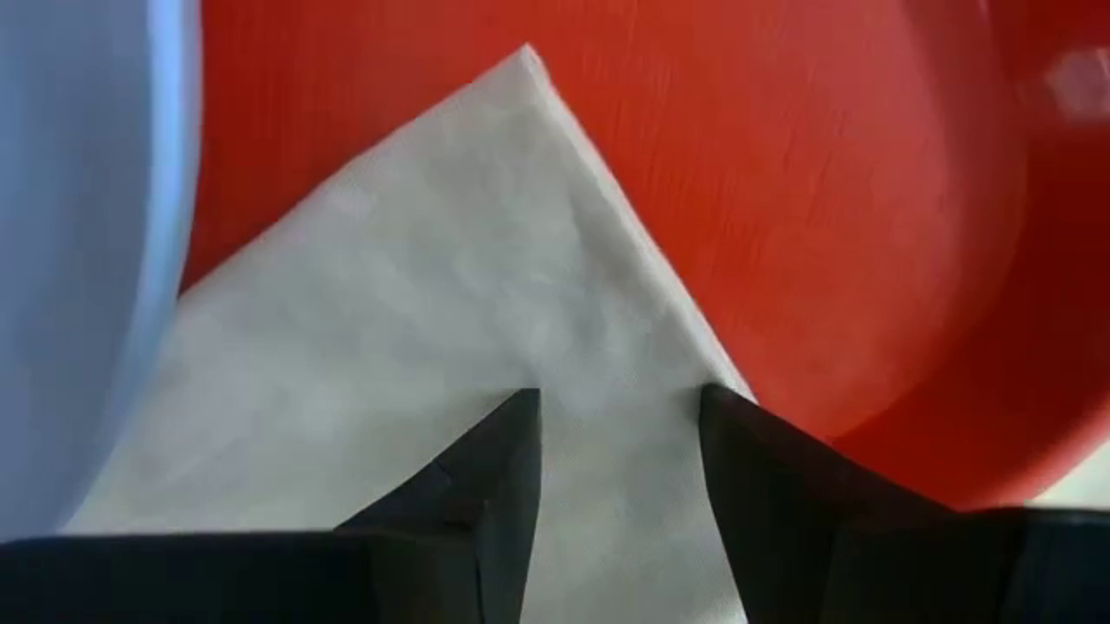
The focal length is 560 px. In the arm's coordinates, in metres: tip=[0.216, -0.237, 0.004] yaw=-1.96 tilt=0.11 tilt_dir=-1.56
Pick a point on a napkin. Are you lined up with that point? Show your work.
Napkin: at (434, 297)
Going straight down, the gripper lands at: (619, 402)
Offset right in the picture ≈ -0.034 m
Offset up in the picture ≈ 0.023 m
Picture right, in the arm's axes = (cos(yaw), sin(yaw)) = (cos(-1.96), sin(-1.96)) = (-0.379, -0.925)
Picture up, in the arm's axes = (-sin(yaw), cos(yaw)) = (0.925, -0.379)
Move = offset right * picture right + offset up * picture up = -0.034 * (-0.379, -0.925) + 0.023 * (0.925, -0.379) = (0.034, 0.023) m
Target = tip + move = (0.216, -0.237) + (0.034, 0.023) = (0.250, -0.214) m
Length of the move = sqrt(0.034^2 + 0.023^2) = 0.041 m
Lined up (within 0.02 m)? 0.041 >= 0.02, so no
